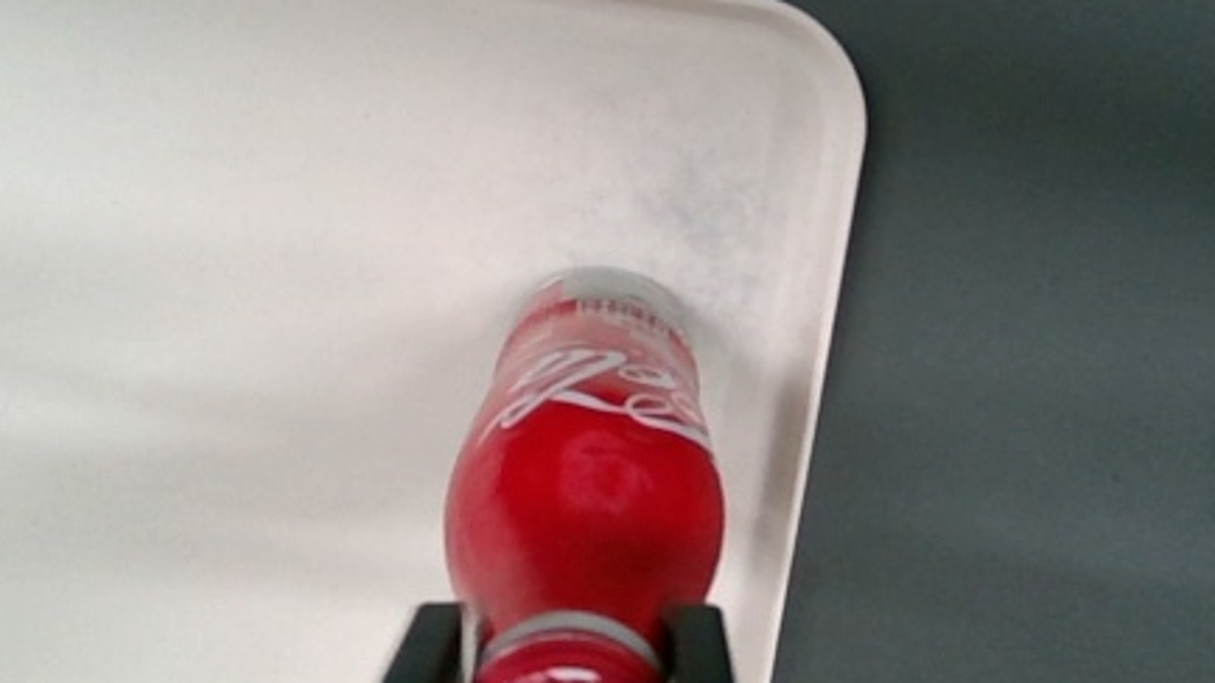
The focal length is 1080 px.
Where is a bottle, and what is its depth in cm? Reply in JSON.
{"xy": [586, 505], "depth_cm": 16.3}
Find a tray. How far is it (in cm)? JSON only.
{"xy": [138, 225], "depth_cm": 30.5}
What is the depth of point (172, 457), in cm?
31.2
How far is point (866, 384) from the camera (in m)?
0.308
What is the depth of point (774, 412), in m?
0.306
